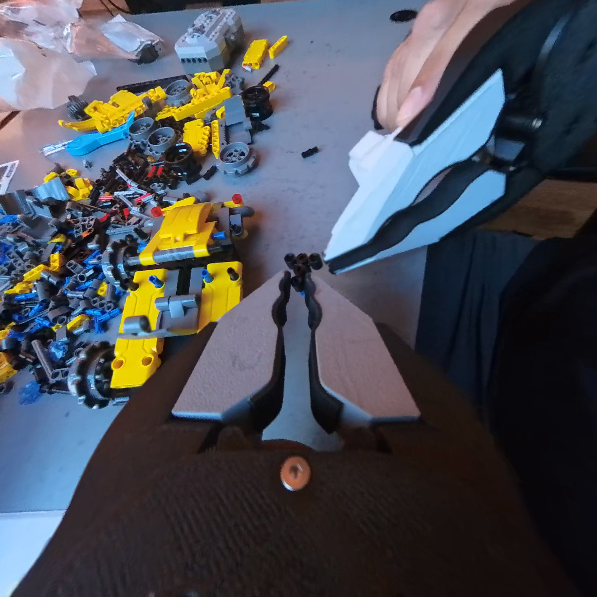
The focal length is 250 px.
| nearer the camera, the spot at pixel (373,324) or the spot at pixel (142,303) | The spot at pixel (373,324). |
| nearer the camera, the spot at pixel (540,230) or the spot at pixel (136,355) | The spot at pixel (136,355). |
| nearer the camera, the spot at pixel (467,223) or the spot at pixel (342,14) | The spot at pixel (467,223). |
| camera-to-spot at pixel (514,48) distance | 3.7 inches. |
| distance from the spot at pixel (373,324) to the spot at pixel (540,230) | 46.4 inches. |
